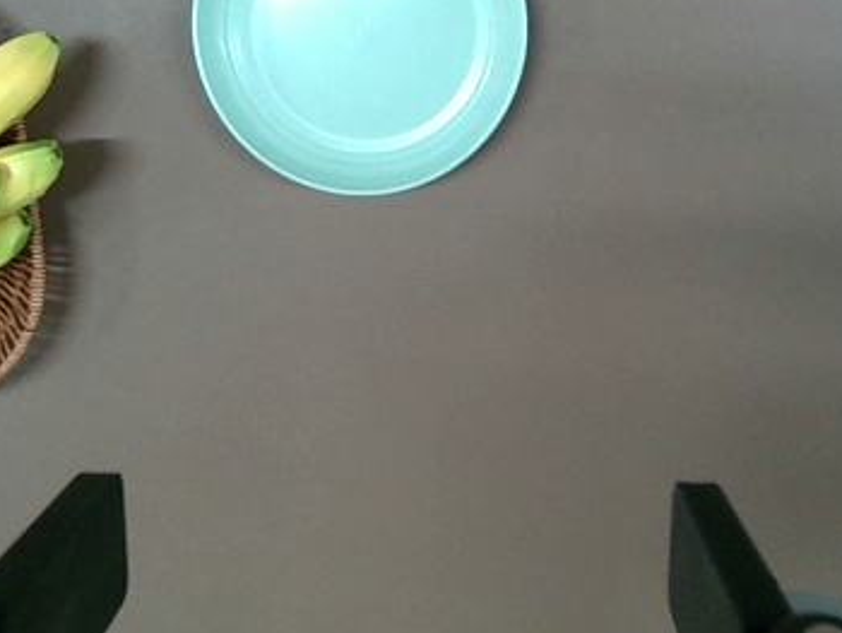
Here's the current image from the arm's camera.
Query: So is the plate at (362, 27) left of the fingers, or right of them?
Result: left
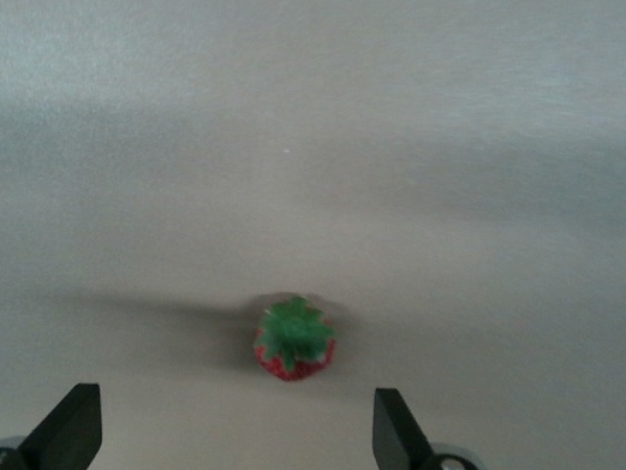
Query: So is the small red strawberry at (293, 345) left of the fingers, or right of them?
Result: right
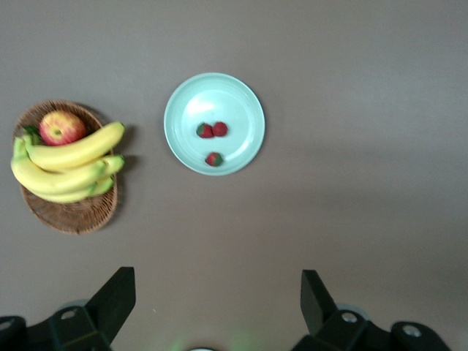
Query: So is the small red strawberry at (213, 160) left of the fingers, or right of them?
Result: left
